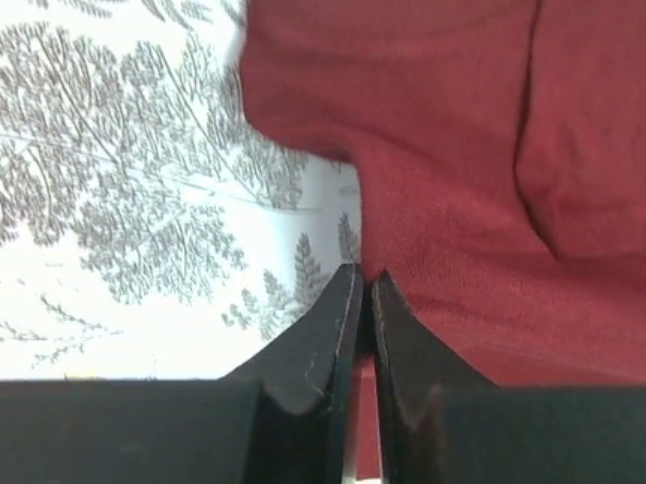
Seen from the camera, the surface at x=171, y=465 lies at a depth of 3.2 cm.
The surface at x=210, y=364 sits 25.5 cm from the camera.
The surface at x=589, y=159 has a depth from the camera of 21.9 cm.
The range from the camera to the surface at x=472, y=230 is 22.0 cm.
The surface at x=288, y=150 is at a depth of 21.1 cm.
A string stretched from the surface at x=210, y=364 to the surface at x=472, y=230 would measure 12.3 cm.
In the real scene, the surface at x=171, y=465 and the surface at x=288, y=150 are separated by 18.5 cm, point to point.
